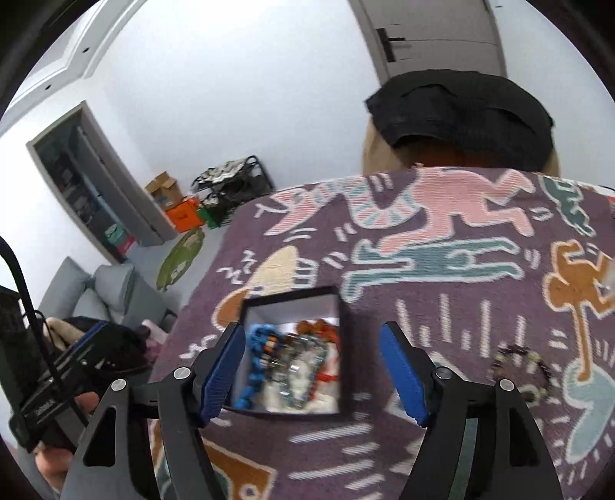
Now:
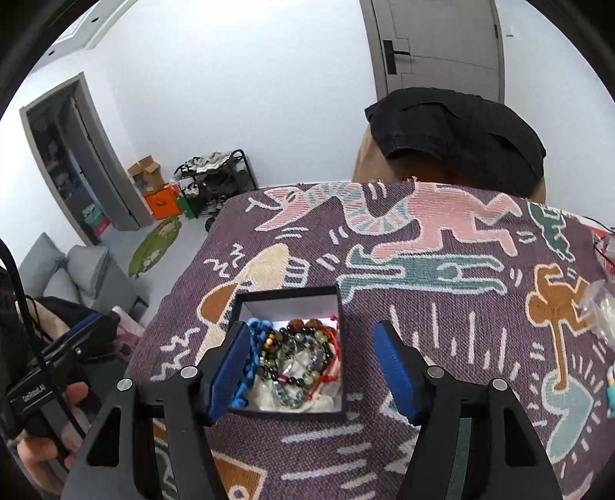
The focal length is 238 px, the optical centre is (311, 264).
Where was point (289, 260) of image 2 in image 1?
[298, 261]
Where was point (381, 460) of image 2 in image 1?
[387, 461]
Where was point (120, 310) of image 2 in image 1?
[149, 323]
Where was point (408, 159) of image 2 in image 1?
[414, 146]
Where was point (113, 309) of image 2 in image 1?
[143, 322]
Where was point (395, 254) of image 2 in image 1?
[403, 246]
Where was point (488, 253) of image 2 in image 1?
[501, 235]
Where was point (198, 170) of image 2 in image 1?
[214, 180]
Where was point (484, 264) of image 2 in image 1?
[498, 247]
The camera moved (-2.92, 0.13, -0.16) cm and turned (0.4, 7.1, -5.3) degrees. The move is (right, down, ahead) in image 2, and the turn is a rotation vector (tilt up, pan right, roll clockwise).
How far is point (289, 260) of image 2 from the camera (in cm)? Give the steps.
Match in image 1: (298, 261)
Lens distortion: small
With the camera's turn undone = (298, 261) rotated by (-0.4, -7.1, 5.3) degrees = (268, 260)
Parallax in x = 268 - 289 = -21 px
Pixels from centre = 268 - 311 = -43 px
Depth = (focal length * move right - pixels from centre * move ahead) / parallax = (238 * (-2.92) - (-43) * (-0.16)) / (-21) = (-694.96 - 6.88) / (-21) = -701.84 / (-21) = 33.4 cm
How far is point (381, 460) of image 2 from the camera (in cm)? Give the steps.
Match in image 1: (387, 461)
Lens distortion: too large to triangulate
Estimated depth: about 14.5 cm
